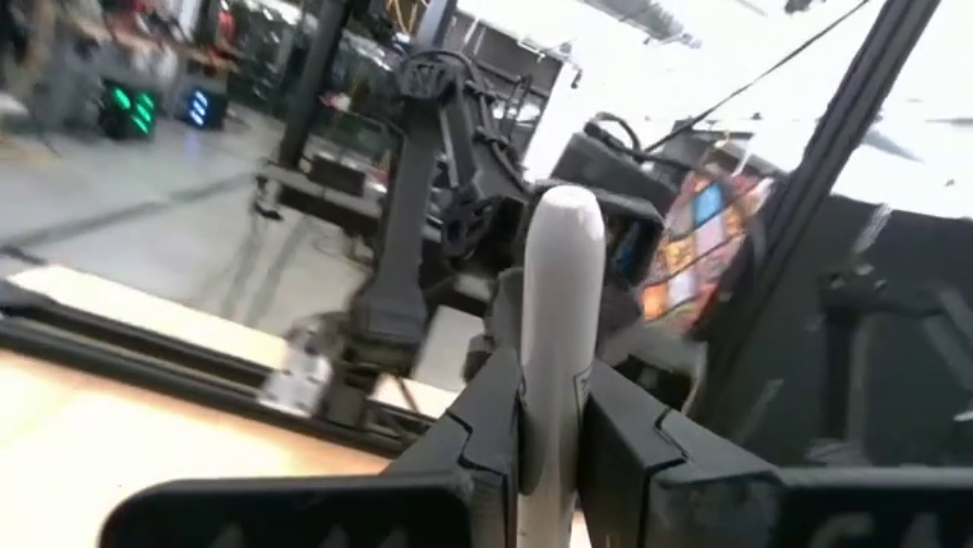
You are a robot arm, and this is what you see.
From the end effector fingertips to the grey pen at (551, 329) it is 4 centimeters.
